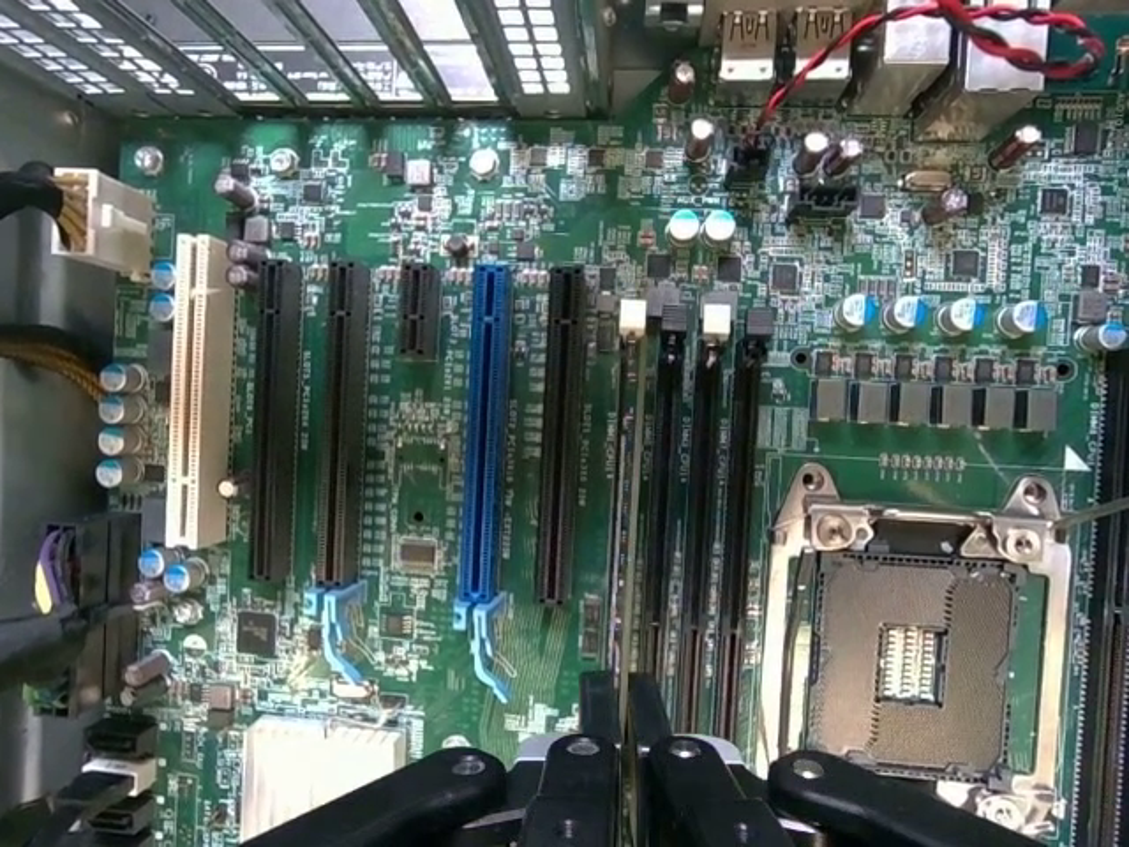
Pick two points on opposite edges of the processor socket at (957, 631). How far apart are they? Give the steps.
Physical span ≈ 7.8 cm
Edges: (765, 618), (1069, 640)
Span in the image = √((1069 - 765)² + (640 - 618)²) = 305 px
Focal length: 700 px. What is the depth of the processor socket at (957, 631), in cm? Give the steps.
Depth = focal length · physical span / span in the image = 700 · 7.8 / 305 = 17.9 cm
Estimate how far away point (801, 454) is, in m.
0.186
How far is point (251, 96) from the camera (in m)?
0.189
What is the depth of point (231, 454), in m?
0.201
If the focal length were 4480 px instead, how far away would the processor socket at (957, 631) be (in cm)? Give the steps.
Depth = focal length · physical span / span in the image = 4480 · 7.8 / 305 = 114.6 cm
